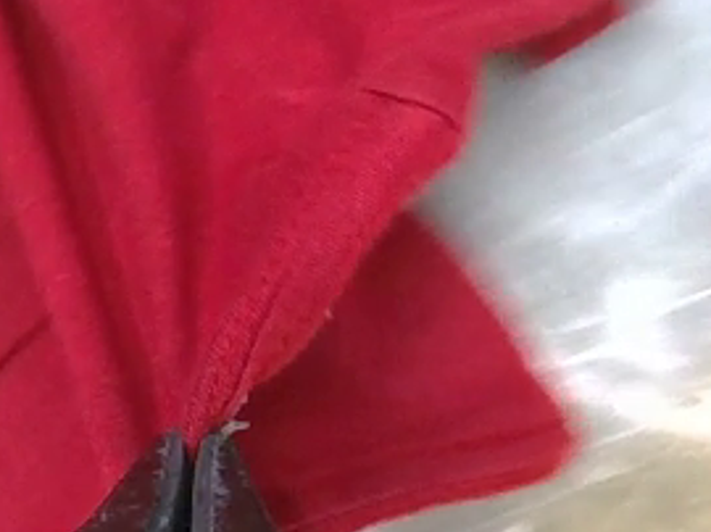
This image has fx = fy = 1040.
What's the straight distance from the surface at (443, 417) over to the surface at (680, 325), in cm?
5.9
What's the straight distance from the surface at (325, 391) over to the surface at (414, 496), in cm?
3.1
What's the straight distance from the surface at (470, 175) over to the surface at (101, 117), in cm?
7.8
Tell me the distance from the camera to the surface at (101, 117). Report lengths in cm.
19.6
Find the depth of the surface at (680, 325). Report lengths in cm.
23.8
Depth to the surface at (301, 185), please. Report lengths in cm.
18.7
How much distance separates the camera from the surface at (470, 175), in cm?
22.5
Tell me the distance from the viewpoint to the surface at (443, 417). Report lengths in cm.
21.9
